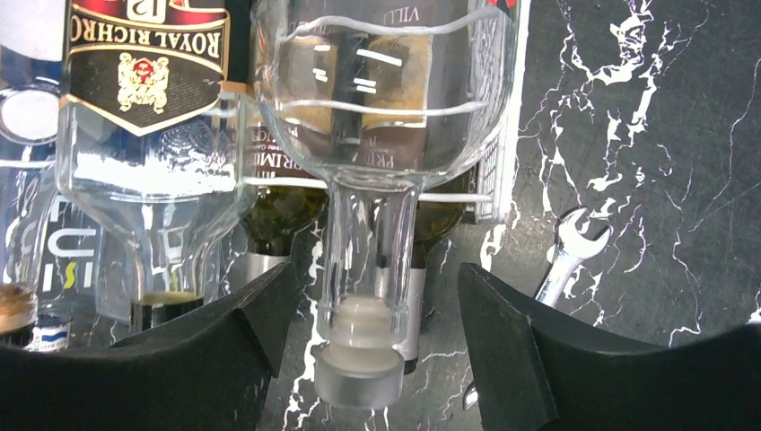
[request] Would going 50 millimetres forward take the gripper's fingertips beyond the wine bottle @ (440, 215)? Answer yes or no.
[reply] No.
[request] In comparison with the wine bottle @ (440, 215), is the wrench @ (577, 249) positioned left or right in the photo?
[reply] right
